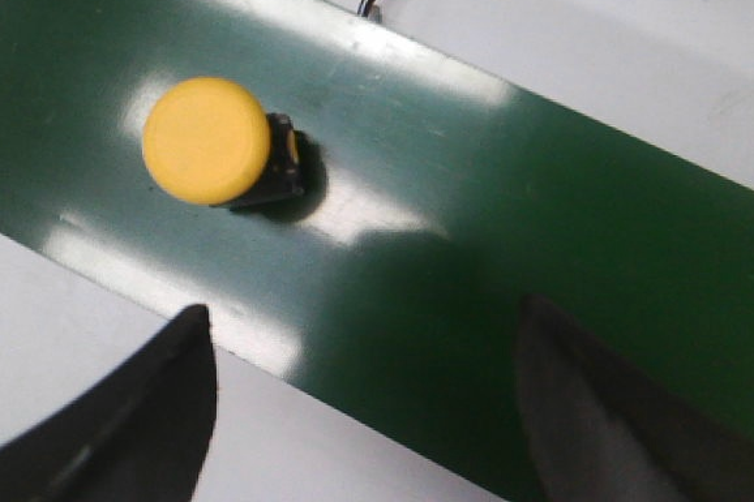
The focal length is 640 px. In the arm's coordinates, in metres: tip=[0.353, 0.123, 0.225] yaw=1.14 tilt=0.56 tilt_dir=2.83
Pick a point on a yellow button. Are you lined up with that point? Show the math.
Yellow button: pixel (206, 129)
Where the gripper would land: (397, 324)
Error right in the image ≈ -0.049 m
Error up in the image ≈ 0.058 m
Image right, in the arm's axes = (cos(yaw), sin(yaw)) = (cos(1.14), sin(1.14)) = (0.418, 0.909)
Image up, in the arm's axes = (-sin(yaw), cos(yaw)) = (-0.909, 0.418)
Move = error right × image right + error up × image up = -0.049 × (0.418, 0.909) + 0.058 × (-0.909, 0.418) = (-0.073, -0.020) m
Goal = tip + move = (0.353, 0.123) + (-0.073, -0.020) = (0.280, 0.103) m
Length of the move = √((-0.073)² + (-0.020)²) = 0.076 m
Lined up (within 0.02 m)? 0.076 ≥ 0.02, so no
